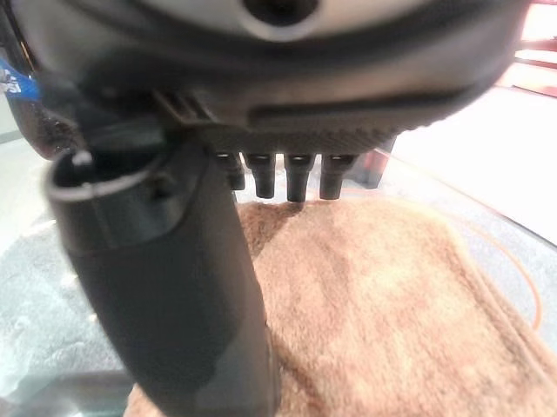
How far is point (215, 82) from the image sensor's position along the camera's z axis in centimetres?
4.6

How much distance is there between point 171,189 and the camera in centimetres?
4.8

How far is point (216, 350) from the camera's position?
0.06 metres

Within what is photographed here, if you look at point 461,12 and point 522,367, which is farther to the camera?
point 522,367

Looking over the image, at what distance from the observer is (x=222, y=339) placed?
6.3 cm

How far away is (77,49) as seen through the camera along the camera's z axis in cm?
4.2

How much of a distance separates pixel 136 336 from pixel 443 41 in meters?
0.08

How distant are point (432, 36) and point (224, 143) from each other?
4.7 cm

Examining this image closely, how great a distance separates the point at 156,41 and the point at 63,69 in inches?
0.72

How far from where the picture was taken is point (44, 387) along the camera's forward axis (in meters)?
0.16

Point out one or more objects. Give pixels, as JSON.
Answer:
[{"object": "fuzzy brown fabric", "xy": [392, 312]}]

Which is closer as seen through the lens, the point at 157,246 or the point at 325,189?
the point at 157,246

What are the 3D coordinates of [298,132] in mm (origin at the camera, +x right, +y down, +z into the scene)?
(5, -21, 63)

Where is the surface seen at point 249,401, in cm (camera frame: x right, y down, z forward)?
(-0.9, 5.7, 8.1)

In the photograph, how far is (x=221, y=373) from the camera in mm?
67

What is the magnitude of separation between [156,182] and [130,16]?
25mm

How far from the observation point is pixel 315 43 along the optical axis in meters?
0.04

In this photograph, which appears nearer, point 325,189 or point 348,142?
point 348,142
